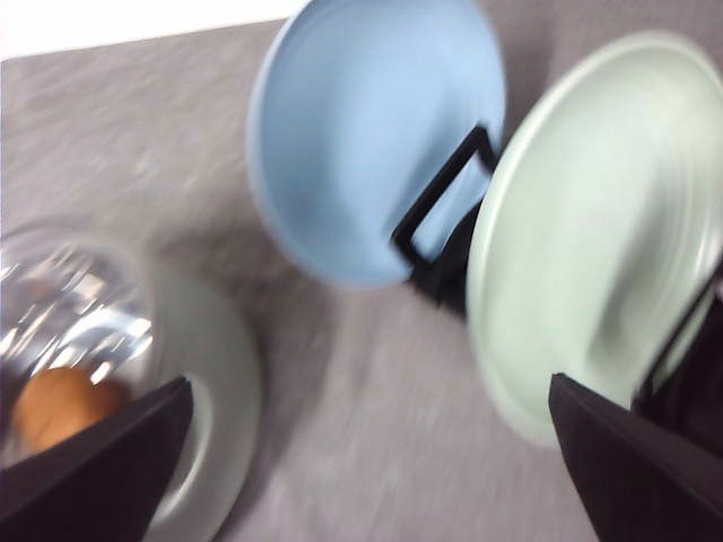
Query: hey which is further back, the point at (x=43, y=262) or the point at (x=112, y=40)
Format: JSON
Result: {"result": "point at (x=112, y=40)"}
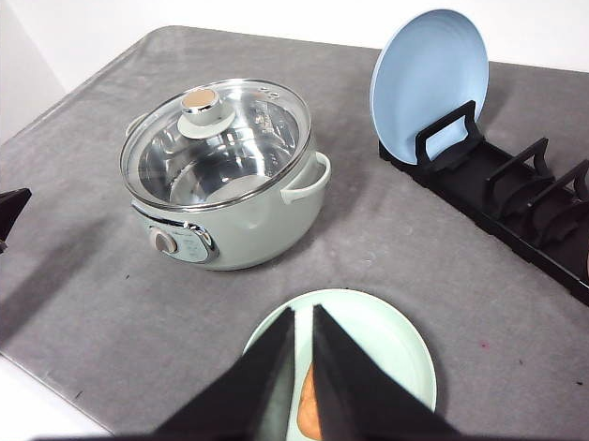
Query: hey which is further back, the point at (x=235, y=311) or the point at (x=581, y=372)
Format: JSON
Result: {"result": "point at (x=235, y=311)"}
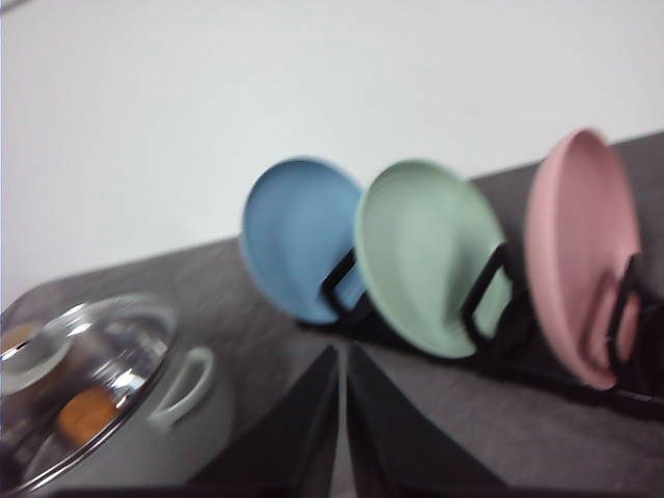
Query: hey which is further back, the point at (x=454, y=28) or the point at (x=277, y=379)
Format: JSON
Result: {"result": "point at (x=454, y=28)"}
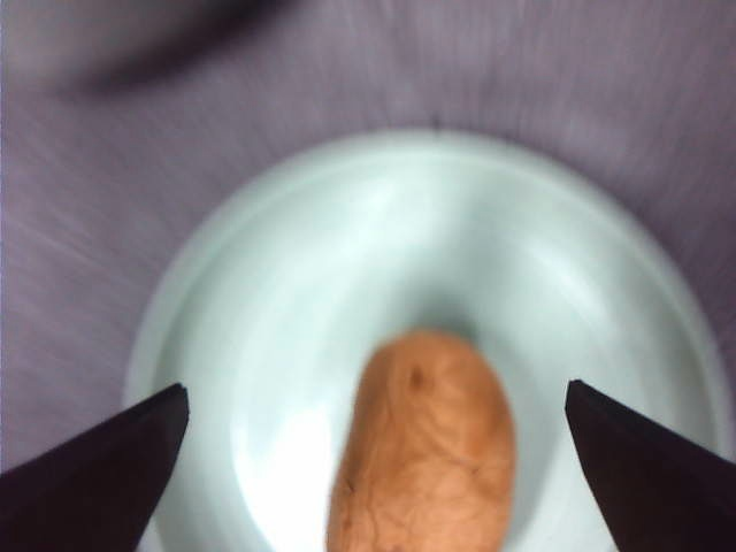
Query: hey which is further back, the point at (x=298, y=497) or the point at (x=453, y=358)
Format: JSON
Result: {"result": "point at (x=298, y=497)"}
